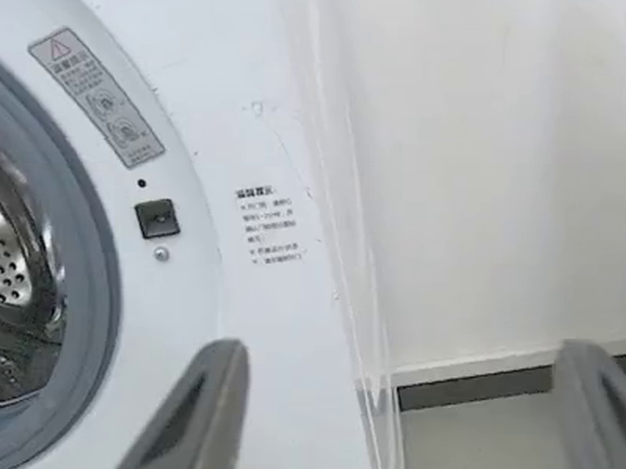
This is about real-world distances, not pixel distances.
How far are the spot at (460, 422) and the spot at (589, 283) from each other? 253 millimeters
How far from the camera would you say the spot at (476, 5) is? 881 millimeters
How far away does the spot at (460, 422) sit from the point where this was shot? 1020 millimeters
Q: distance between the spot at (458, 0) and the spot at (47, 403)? 620 millimeters
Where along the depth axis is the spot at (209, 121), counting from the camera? 426 millimeters
